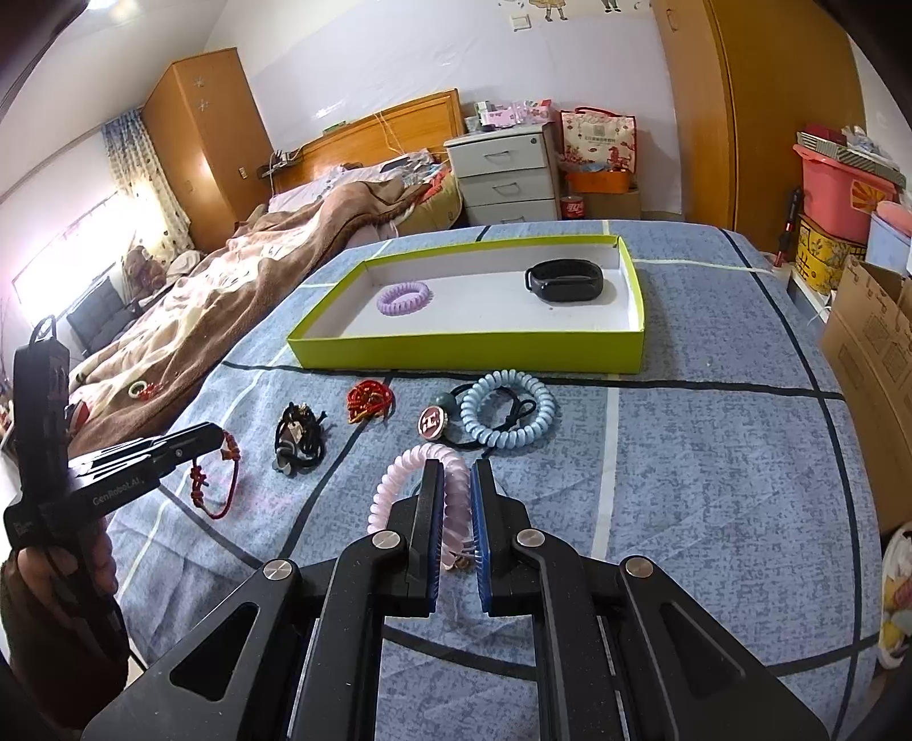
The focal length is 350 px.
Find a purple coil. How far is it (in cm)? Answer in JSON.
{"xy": [400, 299], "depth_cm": 33.8}
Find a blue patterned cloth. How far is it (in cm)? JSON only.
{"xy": [717, 464], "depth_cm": 13.7}
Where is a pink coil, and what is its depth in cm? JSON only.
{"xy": [457, 511], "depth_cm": 11.7}
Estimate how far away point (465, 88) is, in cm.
128.9
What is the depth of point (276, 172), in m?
1.879
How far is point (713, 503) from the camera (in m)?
0.125
